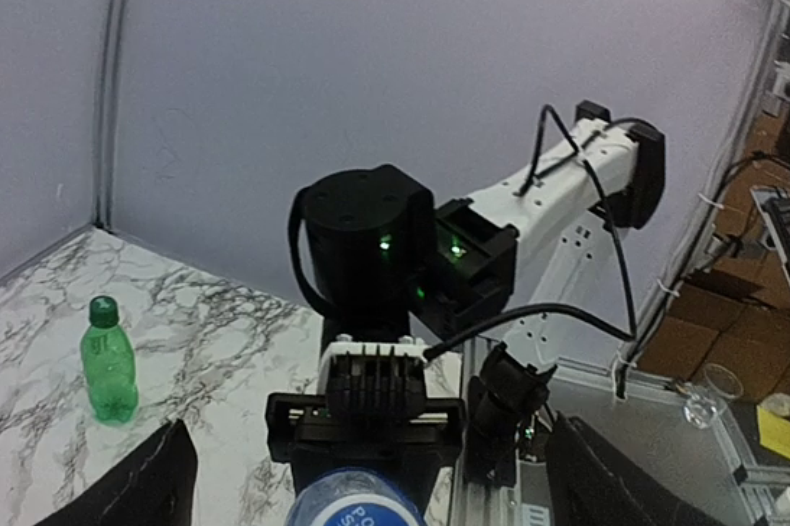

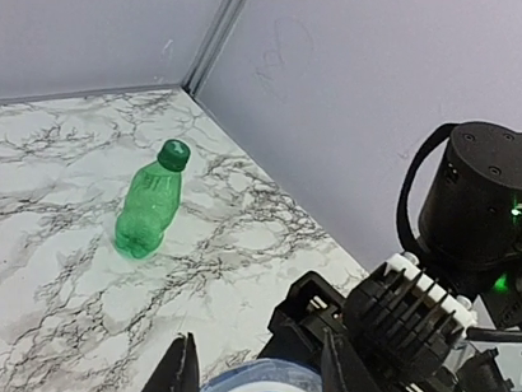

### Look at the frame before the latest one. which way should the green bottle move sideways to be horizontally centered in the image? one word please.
right

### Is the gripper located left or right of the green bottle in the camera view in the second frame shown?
right

